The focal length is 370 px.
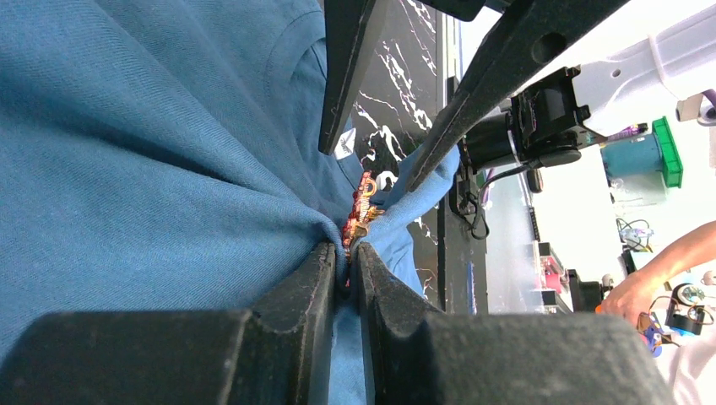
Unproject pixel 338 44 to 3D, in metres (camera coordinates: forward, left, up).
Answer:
(0.124, 0.005, 0.055)

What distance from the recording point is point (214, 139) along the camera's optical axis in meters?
0.13

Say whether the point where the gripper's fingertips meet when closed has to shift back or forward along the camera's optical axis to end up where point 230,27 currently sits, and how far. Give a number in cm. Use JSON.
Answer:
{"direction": "forward", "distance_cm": 2.9}

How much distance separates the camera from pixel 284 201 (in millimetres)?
140

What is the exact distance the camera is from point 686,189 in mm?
2165

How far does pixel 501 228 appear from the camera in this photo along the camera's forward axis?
573 millimetres

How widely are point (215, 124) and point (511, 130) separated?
36.5 cm

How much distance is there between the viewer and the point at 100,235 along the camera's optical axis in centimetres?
11.2

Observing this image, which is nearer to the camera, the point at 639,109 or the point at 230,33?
the point at 230,33

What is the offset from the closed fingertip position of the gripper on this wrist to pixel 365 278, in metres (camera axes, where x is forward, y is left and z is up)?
(-0.046, -0.006, -0.003)

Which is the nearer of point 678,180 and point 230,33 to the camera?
point 230,33

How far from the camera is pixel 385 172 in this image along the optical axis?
0.955 feet

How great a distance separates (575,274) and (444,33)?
2.677 ft

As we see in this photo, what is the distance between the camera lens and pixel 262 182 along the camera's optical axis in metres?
0.14

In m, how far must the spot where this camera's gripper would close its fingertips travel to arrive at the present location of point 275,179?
0.04

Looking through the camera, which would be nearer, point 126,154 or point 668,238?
point 126,154

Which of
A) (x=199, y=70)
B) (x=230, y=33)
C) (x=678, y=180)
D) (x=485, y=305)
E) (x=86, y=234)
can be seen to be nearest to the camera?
(x=86, y=234)

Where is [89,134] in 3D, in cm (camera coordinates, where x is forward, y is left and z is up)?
(11.0, 8.0, 2.2)

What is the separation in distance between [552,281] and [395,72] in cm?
72.7

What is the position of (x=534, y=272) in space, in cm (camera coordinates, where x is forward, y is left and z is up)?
(74.3, -37.6, -13.5)

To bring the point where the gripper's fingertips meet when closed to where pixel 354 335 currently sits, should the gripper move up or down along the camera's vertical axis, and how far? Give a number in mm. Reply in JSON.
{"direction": "down", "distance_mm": 36}

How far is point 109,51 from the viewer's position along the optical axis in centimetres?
10.8

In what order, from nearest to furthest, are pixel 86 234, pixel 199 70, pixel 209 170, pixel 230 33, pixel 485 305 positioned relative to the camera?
pixel 86 234
pixel 209 170
pixel 199 70
pixel 230 33
pixel 485 305

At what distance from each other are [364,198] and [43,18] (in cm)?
12.0

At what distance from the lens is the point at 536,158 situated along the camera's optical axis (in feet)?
1.31

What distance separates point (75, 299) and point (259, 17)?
0.16 m

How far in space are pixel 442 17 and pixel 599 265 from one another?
2.05 m
